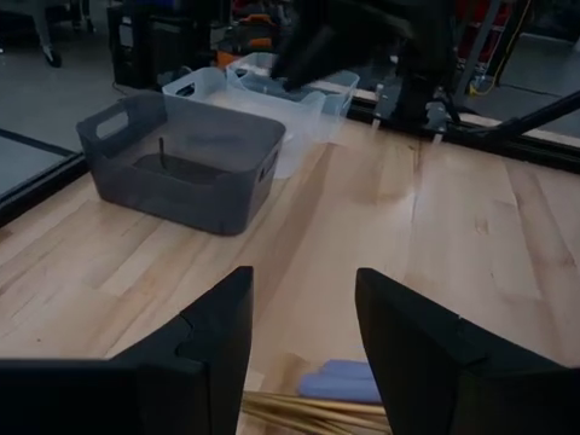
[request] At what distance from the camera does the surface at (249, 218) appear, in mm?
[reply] 413
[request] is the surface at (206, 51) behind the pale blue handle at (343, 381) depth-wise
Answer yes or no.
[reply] yes
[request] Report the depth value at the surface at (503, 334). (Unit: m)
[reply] 0.353
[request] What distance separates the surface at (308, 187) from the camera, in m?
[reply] 0.506
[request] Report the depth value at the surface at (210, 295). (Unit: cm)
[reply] 8.4
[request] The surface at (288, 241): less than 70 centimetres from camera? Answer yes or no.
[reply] yes
